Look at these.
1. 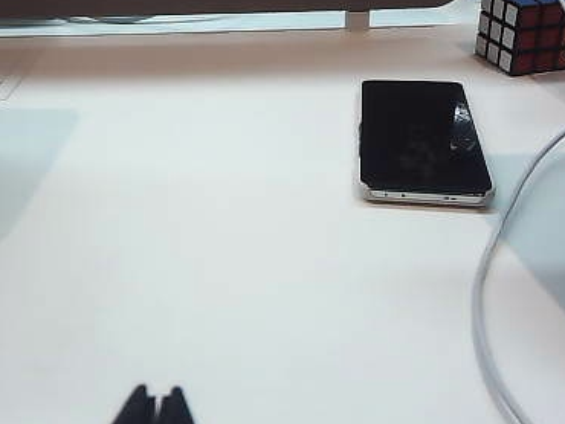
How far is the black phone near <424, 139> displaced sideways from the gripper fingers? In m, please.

Right 0.131 m.

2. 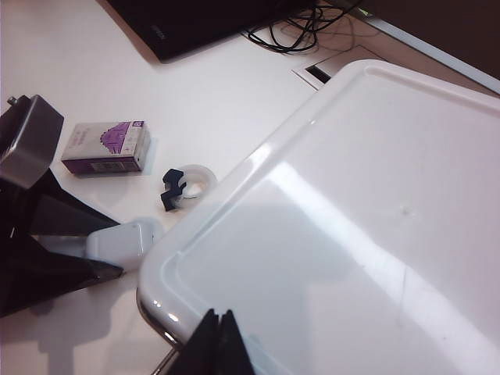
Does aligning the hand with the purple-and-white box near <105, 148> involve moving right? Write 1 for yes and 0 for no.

0

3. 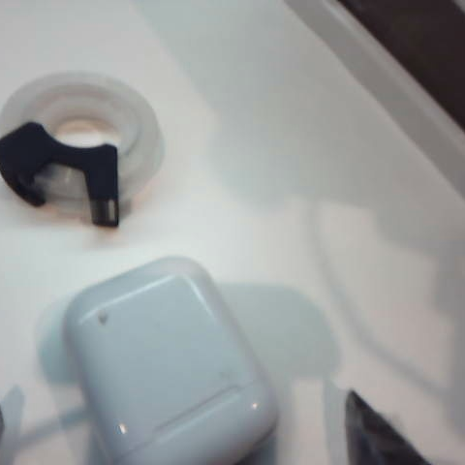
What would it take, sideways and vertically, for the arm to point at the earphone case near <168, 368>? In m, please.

Left 0.002 m; up 0.000 m.

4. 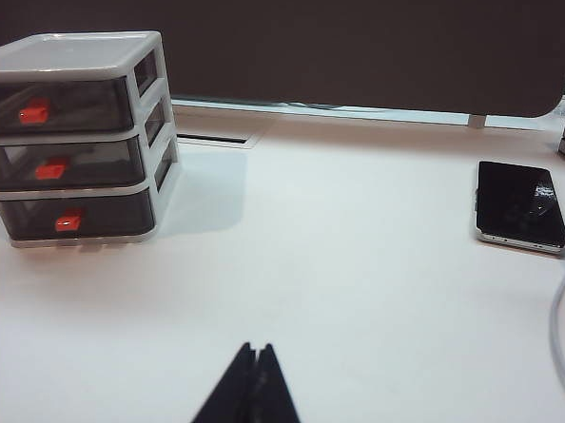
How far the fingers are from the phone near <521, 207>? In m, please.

0.395 m.

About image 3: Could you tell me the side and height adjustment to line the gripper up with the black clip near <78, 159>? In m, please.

Left 0.032 m; up 0.035 m.

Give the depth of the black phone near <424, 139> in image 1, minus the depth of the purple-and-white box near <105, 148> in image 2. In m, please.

0.096 m.

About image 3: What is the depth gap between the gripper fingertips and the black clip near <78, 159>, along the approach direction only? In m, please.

0.060 m.

